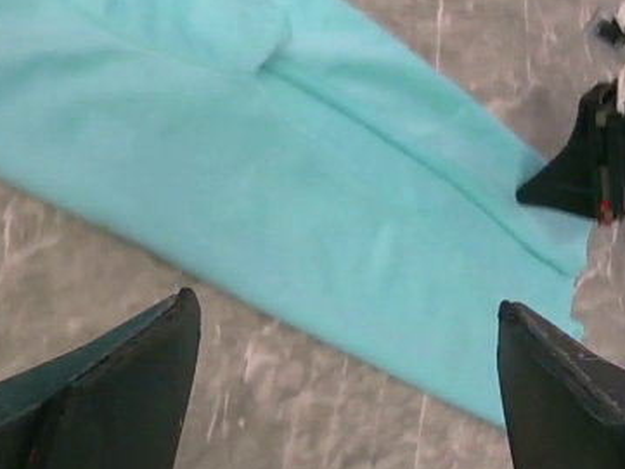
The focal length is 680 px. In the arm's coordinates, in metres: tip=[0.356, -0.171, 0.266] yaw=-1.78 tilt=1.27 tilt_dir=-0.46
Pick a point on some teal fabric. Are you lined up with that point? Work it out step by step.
Teal fabric: at (42, 4)
Spot straight below the gripper: (48, 378)
Offset right in the image ≈ -0.034 m
Offset up in the image ≈ 0.197 m
Image right, in the arm's axes = (cos(yaw), sin(yaw)) = (cos(-1.78), sin(-1.78)) = (-0.208, -0.978)
Image up, in the arm's axes = (-sin(yaw), cos(yaw)) = (0.978, -0.208)
Move = offset right × image right + offset up × image up = -0.034 × (-0.208, -0.978) + 0.197 × (0.978, -0.208) = (0.200, -0.008) m
New position = tip + move = (0.356, -0.171) + (0.200, -0.008) = (0.556, -0.179) m
Distance to move = √(0.200² + (-0.008)²) = 0.200 m
Lined up (within 0.02 m)? 0.200 ≥ 0.02, so no
